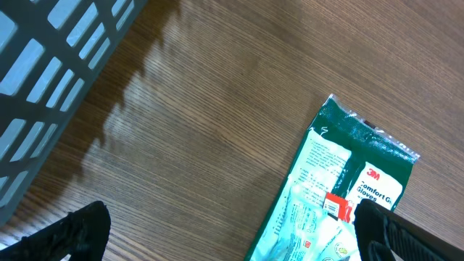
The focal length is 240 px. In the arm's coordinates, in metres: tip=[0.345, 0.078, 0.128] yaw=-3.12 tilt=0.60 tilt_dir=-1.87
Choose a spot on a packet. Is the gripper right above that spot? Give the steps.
Packet: at (353, 163)
Spot straight below the gripper: (201, 180)
Error right in the image ≈ 0.164 m
Error up in the image ≈ 0.017 m
Image right, in the arm's axes = (cos(yaw), sin(yaw)) = (cos(-3.12), sin(-3.12)) = (-1.000, -0.022)
Image up, in the arm's axes = (-sin(yaw), cos(yaw)) = (0.022, -1.000)
Move = error right × image right + error up × image up = 0.164 × (-1.000, -0.022) + 0.017 × (0.022, -1.000) = (-0.164, -0.021) m
Goal = tip + move = (0.345, 0.078) + (-0.164, -0.021) = (0.181, 0.057) m
Distance to move = √((-0.164)² + (-0.021)²) = 0.165 m
Lined up (within 0.02 m)? 0.165 ≥ 0.02, so no
